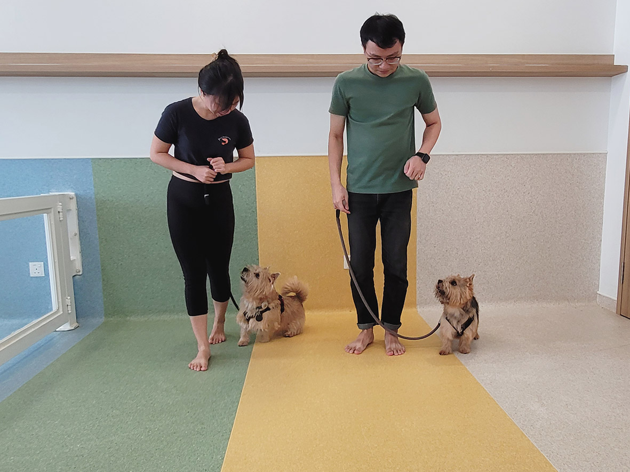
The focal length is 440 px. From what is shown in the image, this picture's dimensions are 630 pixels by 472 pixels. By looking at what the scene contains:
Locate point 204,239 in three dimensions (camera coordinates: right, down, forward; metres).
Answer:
(-0.47, 0.01, 1.87)

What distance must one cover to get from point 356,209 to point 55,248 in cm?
164

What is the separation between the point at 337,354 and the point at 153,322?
45.8 inches

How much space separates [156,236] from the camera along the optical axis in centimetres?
255

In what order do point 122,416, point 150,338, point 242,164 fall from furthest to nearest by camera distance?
point 150,338 → point 242,164 → point 122,416

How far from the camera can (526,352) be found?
79.3 inches

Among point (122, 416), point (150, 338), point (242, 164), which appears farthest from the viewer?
point (150, 338)

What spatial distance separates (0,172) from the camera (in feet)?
8.00

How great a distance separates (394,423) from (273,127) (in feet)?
5.63

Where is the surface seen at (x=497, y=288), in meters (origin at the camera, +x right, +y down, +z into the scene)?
(1.13, 0.32, 2.72)

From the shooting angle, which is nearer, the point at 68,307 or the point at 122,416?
the point at 122,416

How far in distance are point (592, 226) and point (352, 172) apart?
68.3 inches

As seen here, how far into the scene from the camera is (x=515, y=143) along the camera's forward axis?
8.59 ft

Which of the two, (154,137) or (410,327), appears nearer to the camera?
(154,137)

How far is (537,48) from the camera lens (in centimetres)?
253

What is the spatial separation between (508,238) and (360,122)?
1.35 meters

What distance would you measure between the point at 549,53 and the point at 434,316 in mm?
1656

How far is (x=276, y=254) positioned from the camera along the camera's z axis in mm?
2602

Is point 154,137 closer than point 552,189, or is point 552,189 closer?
point 154,137

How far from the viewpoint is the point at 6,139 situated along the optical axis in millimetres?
2430

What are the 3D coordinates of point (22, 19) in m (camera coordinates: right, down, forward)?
(-1.58, -1.17, 2.35)

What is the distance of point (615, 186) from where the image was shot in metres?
2.59

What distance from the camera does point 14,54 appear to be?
7.54 ft
